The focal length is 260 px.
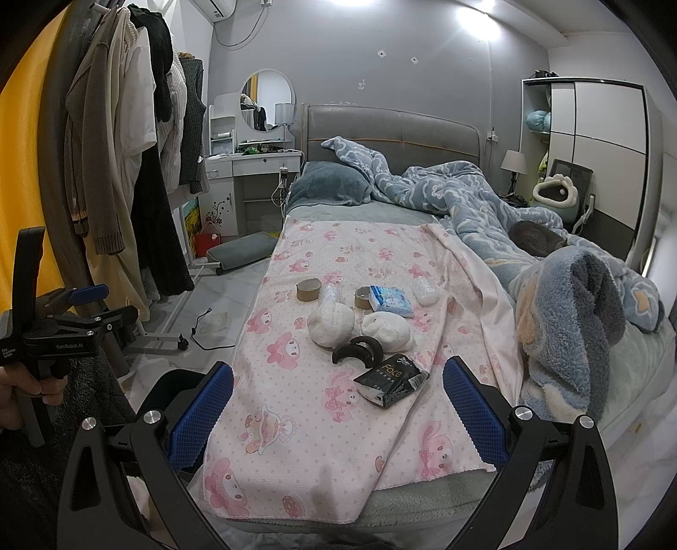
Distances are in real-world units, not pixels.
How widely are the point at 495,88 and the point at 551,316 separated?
8.903ft

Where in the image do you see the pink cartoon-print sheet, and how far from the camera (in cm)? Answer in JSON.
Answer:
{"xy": [296, 427], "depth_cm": 23.7}

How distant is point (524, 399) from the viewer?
0.759ft

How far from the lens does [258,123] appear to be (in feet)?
5.543

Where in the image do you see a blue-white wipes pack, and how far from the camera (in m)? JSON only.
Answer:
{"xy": [392, 301], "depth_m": 0.423}

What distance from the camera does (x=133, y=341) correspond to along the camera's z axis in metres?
0.854

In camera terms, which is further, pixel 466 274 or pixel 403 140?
pixel 403 140

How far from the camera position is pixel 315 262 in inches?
23.60

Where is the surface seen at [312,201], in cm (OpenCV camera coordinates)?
(-12.0, -39.4, 117.7)

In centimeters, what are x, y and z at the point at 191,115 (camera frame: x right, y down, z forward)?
(-67.8, -78.5, 86.9)

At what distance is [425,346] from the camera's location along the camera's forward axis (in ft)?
1.125

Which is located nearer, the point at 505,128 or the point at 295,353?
the point at 295,353

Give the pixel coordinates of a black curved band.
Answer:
(358, 349)

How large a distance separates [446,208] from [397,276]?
1.939 feet

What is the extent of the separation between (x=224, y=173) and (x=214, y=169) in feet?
0.254

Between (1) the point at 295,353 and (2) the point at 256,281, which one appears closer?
(1) the point at 295,353

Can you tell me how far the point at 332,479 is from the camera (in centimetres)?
18.3

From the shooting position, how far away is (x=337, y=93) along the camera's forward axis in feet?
5.397

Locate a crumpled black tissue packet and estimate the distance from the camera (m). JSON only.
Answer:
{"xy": [392, 379], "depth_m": 0.271}

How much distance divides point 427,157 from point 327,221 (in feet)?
4.523

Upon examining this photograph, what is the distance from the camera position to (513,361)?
0.921 feet
